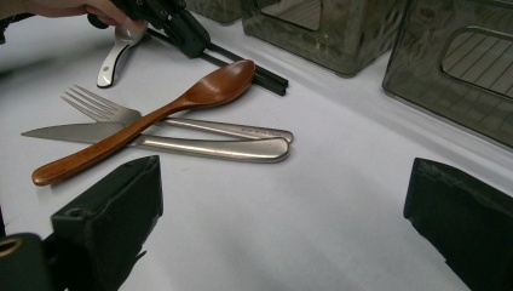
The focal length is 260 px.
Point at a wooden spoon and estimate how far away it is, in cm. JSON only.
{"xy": [222, 86], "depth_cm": 21.4}
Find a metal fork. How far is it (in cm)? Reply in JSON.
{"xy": [105, 112], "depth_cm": 22.9}
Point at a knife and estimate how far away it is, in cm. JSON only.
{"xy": [266, 149], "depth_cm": 17.8}
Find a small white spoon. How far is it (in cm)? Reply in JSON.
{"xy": [128, 36], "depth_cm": 29.5}
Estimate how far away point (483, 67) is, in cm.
21.3
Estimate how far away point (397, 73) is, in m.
0.190
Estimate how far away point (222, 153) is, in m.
0.181
